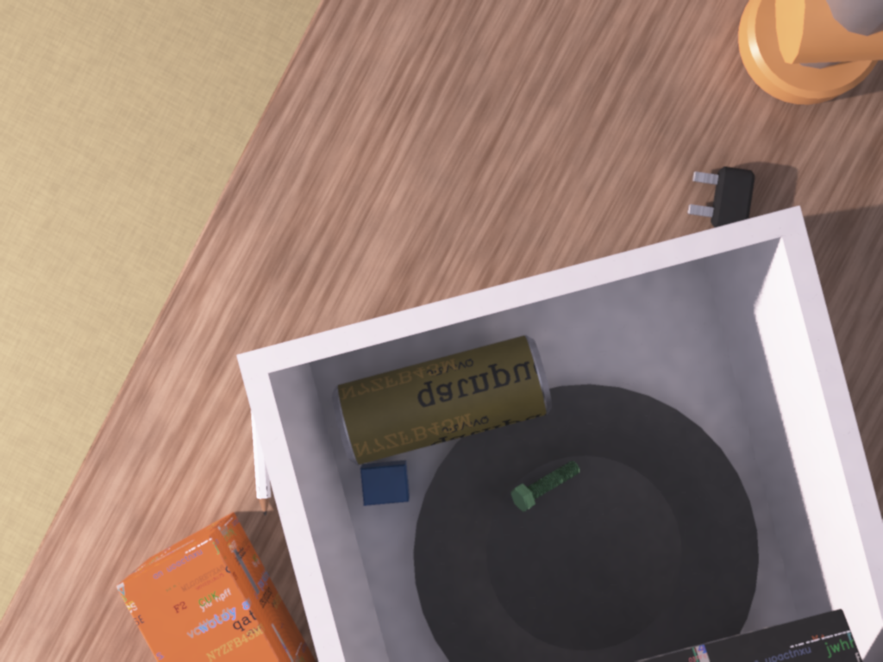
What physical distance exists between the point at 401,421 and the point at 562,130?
22.9cm

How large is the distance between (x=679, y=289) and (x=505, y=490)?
7.02 inches

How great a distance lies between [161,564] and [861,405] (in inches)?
18.58

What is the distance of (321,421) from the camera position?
90.8 centimetres

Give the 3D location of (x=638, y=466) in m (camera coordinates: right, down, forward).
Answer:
(0.132, 0.091, 0.928)

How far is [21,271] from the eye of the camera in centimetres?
187.3

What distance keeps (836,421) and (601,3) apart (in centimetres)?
35.7

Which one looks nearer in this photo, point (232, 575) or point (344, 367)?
point (232, 575)

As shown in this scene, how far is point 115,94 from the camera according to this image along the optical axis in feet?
6.133

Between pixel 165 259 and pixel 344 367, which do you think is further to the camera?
pixel 165 259

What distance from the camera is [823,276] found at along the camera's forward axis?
93.4 centimetres

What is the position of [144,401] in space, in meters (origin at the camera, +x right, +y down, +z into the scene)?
(-0.200, 0.047, 0.935)

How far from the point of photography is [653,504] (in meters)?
0.929

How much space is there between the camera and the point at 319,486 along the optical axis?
807mm

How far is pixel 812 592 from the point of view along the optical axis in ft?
2.843

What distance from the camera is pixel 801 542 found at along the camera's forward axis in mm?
861

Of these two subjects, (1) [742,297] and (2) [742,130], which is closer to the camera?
(1) [742,297]
